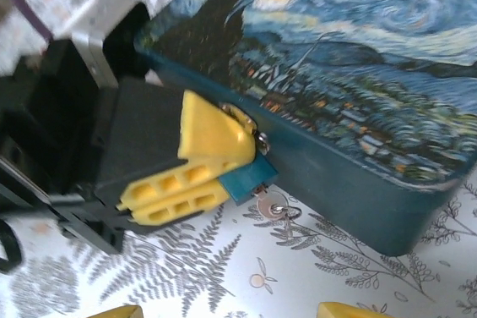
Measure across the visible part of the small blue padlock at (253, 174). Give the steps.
Real span ≈ 2.3 cm
Edges: (228, 191), (270, 163)
Span in pixels = √((270 - 228)² + (191 - 163)²) = 50 px
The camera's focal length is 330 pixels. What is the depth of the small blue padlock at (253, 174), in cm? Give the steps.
Depth = focal length × real span / span in pixels = 330 × 2.3 / 50 = 15.2 cm
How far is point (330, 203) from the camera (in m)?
0.163
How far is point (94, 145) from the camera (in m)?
0.143
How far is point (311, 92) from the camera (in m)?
0.131
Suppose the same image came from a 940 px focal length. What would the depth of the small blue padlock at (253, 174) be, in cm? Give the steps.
Depth = focal length × real span / span in pixels = 940 × 2.3 / 50 = 43.2 cm
